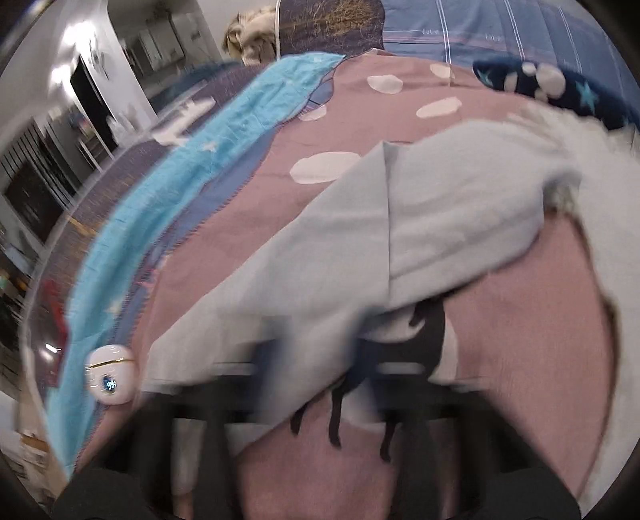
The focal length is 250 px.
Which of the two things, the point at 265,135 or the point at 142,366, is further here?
the point at 265,135

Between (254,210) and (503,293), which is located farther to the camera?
(254,210)

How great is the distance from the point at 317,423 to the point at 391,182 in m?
0.163

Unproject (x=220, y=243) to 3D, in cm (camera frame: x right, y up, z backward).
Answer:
(-7.4, 1.3, -17.7)

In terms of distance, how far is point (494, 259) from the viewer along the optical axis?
4.11 inches

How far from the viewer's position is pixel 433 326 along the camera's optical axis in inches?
4.20

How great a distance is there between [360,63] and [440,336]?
21.85 inches

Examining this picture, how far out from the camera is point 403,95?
327 millimetres

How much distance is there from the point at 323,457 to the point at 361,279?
0.306 ft

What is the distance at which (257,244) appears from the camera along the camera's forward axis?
16.9 centimetres

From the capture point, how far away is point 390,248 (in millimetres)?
141

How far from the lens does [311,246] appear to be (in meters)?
0.148

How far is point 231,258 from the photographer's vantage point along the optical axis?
0.543 ft

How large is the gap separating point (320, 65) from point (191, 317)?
0.541 m

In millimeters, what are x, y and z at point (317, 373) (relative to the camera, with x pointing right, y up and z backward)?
(0, -55, -112)

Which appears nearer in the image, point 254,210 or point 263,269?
point 263,269

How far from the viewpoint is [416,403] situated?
2.54 inches

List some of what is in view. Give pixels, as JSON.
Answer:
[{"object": "small white round gadget", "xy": [111, 376]}]
